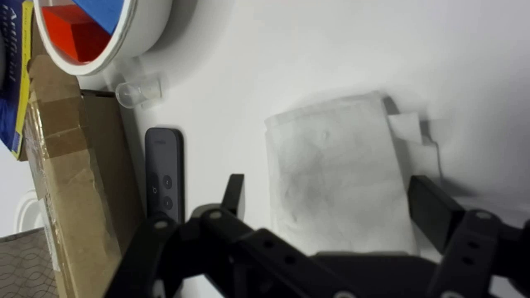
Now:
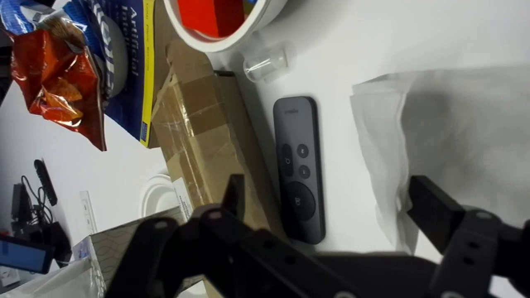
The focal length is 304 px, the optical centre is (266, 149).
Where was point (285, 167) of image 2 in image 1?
[152, 196]
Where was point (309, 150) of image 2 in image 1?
[172, 182]
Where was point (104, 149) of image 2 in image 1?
out of view
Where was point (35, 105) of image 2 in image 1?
out of view
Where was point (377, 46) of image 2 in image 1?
[232, 93]
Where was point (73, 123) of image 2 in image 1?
out of view
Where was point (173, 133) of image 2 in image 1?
[33, 151]
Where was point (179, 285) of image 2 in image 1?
on the gripper
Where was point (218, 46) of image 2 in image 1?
[81, 70]
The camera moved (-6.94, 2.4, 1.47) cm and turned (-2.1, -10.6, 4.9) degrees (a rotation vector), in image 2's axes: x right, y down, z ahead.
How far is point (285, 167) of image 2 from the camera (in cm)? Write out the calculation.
Same point in image 1: (152, 196)
Lens distortion: small
Corrected for the turn = (152, 196) rotated by (2.1, 10.6, -4.9) degrees = (217, 189)
Shift in x = 217 - 285 = -68 px
Pixels from centre = 217 - 266 = -49 px
Depth = (focal length * move right - pixels from centre * move ahead) / shift = (304 * (-6.94) - (-49) * 1.47) / (-68) = (-2109.76 - (-72.03)) / (-68) = -2037.73 / (-68) = 30.0 cm
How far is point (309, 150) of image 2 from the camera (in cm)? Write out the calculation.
Same point in image 1: (172, 182)
Lens distortion: small
Corrected for the turn = (172, 182) rotated by (2.1, 10.6, -4.9) degrees = (234, 175)
Shift in x = 234 - 309 = -75 px
Pixels from centre = 234 - 266 = -32 px
Depth = (focal length * move right - pixels from centre * move ahead) / shift = (304 * (-6.94) - (-32) * 1.47) / (-75) = (-2109.76 - (-47.04)) / (-75) = -2062.72 / (-75) = 27.5 cm
